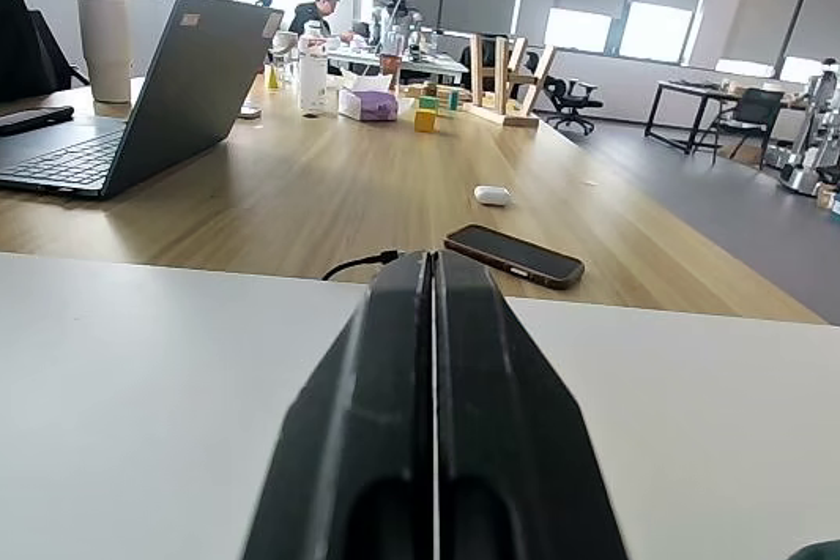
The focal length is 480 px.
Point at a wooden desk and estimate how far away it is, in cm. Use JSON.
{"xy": [306, 193], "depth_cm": 66.0}
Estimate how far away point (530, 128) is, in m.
1.587
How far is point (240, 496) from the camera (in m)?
0.225
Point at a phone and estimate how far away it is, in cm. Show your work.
Pixel: (512, 257)
Edge pixels: (448, 233), (581, 279)
Size in the image = √((581 - 448)² + (279 - 233)²) = 141 px
True size ≈ 15.8 cm
Depth = focal length · true size / size in the image = 480 · 15.8 / 141 = 53.8 cm
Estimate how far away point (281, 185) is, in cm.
67.4
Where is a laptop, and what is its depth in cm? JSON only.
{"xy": [148, 92], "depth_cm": 49.9}
